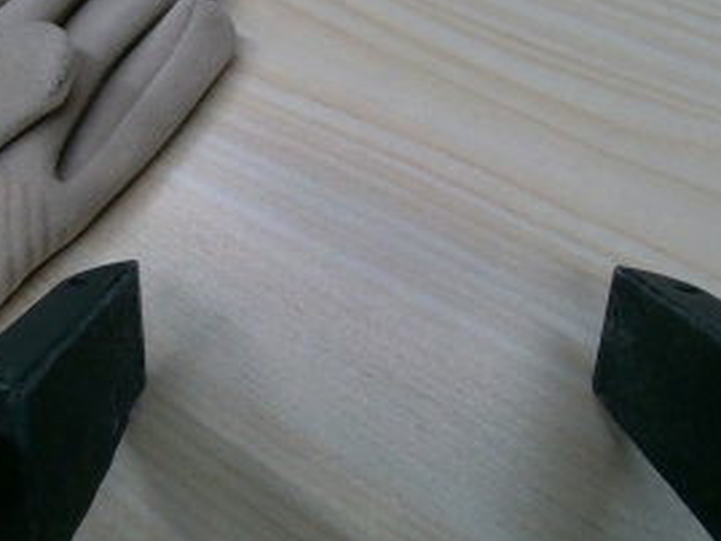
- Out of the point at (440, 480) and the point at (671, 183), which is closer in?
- The point at (440, 480).
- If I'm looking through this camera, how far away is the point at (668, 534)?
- 10.1 centimetres.
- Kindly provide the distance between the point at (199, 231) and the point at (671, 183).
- 10.2 centimetres.
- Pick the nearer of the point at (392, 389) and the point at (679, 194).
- The point at (392, 389).
